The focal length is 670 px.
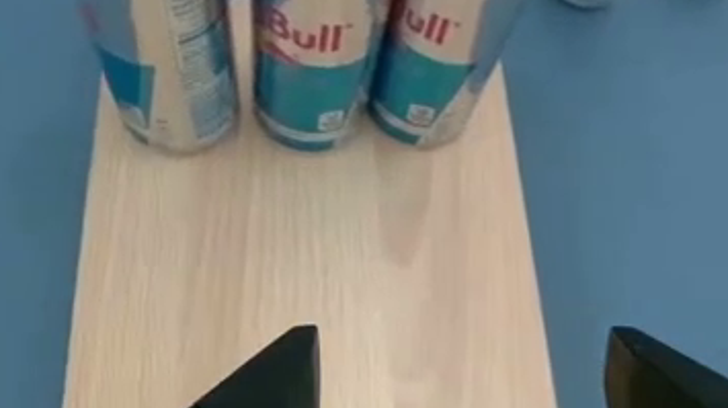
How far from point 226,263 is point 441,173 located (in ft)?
0.354

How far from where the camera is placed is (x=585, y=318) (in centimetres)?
33.7

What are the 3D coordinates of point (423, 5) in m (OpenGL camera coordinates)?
(0.022, 0.071, -0.244)

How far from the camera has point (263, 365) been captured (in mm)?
87

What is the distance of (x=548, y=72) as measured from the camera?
411 millimetres

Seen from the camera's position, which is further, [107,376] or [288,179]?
[288,179]

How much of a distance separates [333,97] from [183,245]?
0.288ft

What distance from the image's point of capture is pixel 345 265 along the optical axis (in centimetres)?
29.0

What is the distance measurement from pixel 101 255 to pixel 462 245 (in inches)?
6.04

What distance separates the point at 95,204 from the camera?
288 millimetres

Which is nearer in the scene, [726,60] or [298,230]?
[298,230]

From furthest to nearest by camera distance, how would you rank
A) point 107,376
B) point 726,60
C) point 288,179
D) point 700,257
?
point 726,60 > point 700,257 > point 288,179 > point 107,376

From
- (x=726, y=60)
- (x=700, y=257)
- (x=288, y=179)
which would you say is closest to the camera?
(x=288, y=179)

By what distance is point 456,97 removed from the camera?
0.935 feet

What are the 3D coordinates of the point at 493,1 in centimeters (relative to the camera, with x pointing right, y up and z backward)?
(4.5, 7.1, -23.6)

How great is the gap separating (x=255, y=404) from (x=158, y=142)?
0.234 meters

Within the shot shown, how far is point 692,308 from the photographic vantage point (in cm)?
34.9

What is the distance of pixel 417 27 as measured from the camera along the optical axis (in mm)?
254

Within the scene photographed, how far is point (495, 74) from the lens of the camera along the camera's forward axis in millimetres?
349

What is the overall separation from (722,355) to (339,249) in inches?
8.48

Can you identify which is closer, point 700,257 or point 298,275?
point 298,275

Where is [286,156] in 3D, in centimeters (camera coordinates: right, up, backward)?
(-3.5, 2.1, -31.0)

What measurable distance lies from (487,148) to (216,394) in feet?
0.868
